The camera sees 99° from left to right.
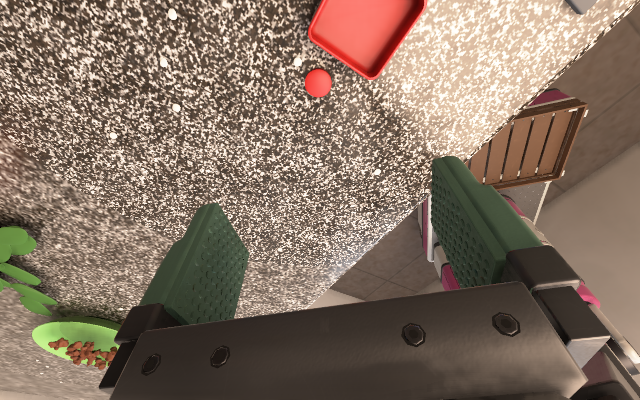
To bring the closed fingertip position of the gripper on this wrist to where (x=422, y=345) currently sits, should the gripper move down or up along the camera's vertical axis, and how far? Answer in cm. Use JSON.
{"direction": "down", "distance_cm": 2.3}

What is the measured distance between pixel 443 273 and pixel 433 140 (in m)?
1.171

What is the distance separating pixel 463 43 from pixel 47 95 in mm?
504

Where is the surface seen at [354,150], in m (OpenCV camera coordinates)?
(0.050, -0.071, 0.395)

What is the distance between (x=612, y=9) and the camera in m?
0.292

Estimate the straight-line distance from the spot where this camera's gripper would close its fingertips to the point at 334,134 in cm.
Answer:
26.7

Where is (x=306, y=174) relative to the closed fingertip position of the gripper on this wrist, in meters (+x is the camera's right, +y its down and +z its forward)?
(-0.025, -0.045, 0.290)

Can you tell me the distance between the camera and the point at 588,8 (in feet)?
0.928

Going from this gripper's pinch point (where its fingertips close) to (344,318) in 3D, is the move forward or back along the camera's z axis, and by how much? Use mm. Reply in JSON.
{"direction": "back", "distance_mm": 68}

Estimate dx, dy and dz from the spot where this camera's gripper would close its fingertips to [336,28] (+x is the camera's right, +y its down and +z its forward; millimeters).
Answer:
(14, -192, 167)

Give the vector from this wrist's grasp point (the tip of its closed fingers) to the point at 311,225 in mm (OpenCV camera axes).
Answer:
(-19, 39, 358)

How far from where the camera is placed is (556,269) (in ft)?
0.213

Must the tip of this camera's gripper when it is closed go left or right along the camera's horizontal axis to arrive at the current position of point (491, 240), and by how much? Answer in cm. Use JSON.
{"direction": "right", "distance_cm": 4.4}

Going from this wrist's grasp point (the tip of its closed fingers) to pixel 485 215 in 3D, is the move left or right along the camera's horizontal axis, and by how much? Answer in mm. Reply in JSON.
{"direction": "right", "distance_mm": 46}

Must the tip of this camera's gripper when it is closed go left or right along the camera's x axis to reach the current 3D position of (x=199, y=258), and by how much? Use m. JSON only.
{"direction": "left", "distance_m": 0.050}

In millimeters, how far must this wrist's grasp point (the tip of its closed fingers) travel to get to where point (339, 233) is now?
377

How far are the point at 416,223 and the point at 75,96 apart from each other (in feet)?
5.563

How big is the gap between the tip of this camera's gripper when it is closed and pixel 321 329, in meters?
0.073

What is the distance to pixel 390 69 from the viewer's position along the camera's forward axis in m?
0.327

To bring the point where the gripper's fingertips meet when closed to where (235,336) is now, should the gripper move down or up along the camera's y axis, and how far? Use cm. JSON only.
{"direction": "down", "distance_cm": 2.7}
